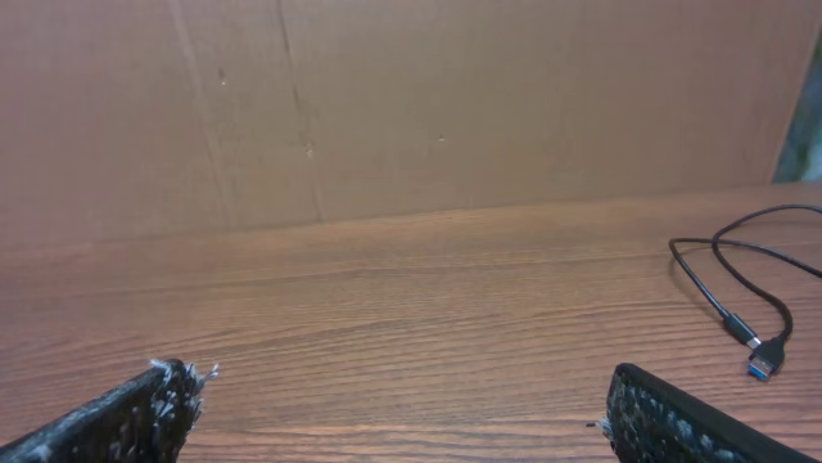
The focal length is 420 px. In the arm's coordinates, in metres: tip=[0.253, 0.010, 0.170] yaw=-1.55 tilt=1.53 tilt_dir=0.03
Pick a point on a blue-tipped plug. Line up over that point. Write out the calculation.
Blue-tipped plug: at (767, 356)
Going straight down, the gripper lands: below the image
Gap right in the image ~ 0.247 m
Gap up in the image ~ 0.163 m
Image right, in the arm's axes = (cos(yaw), sin(yaw)) = (cos(-1.55), sin(-1.55)) = (0.021, -1.000)
Image up, in the arm's axes = (-sin(yaw), cos(yaw)) = (1.000, 0.021)
Move = gap right * image right + gap up * image up = 0.247 * (0.021, -1.000) + 0.163 * (1.000, 0.021) = (0.168, -0.244) m
Goal = tip + move = (0.253, 0.010) + (0.168, -0.244) = (0.421, -0.234) m
Distance to move = sqrt(0.168**2 + (-0.244)**2) = 0.296 m
Already lined up (within 0.02 m)? 0.296 >= 0.02, so no
